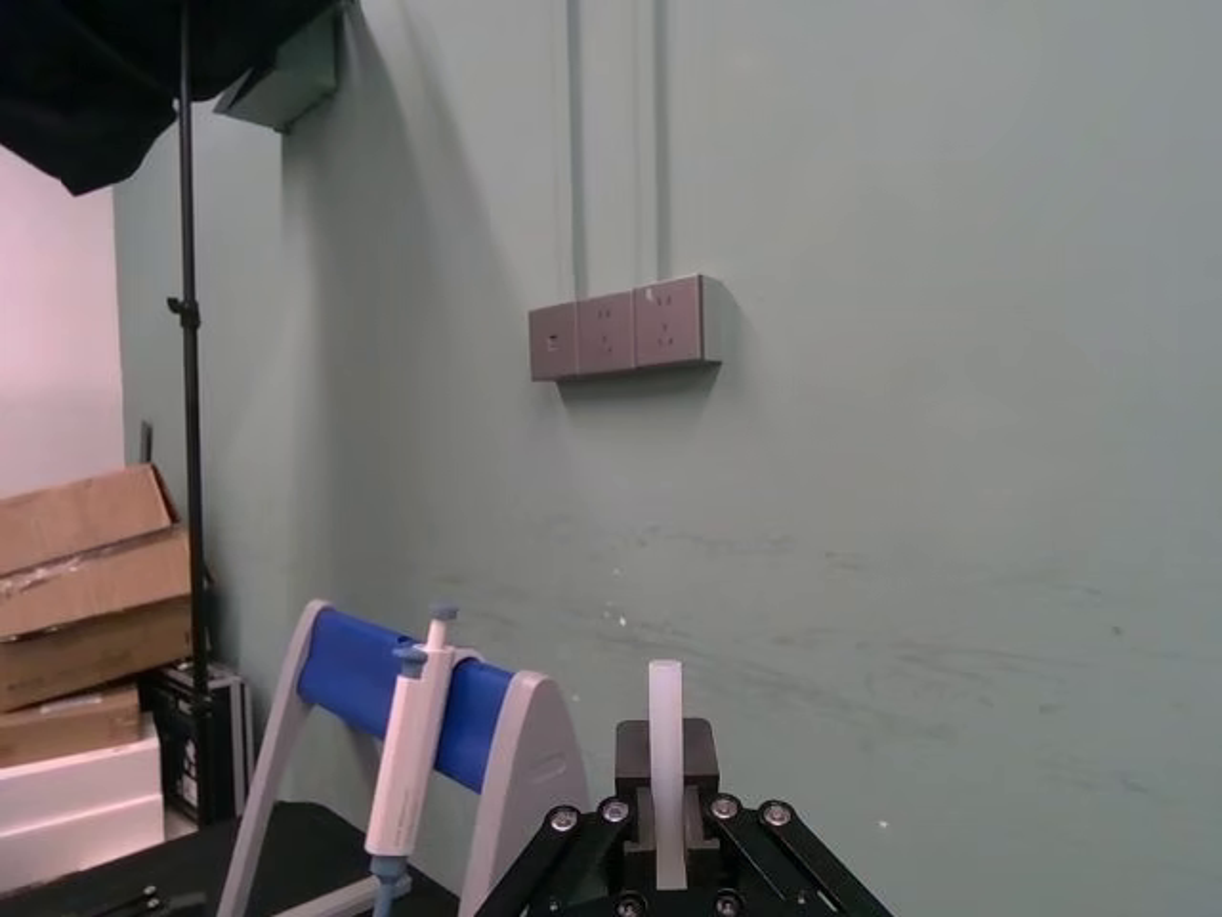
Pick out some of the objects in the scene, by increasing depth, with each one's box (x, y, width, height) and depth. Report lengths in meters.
1. black cloth: [0, 802, 458, 115], 0.735 m
2. wall power socket: [529, 275, 202, 107], 0.764 m
3. black cloth: [0, 0, 334, 195], 1.004 m
4. white box: [0, 793, 164, 99], 1.409 m
5. white box: [0, 716, 160, 119], 1.426 m
6. cardboard box: [0, 686, 139, 82], 1.520 m
7. cardboard box: [0, 466, 191, 247], 1.564 m

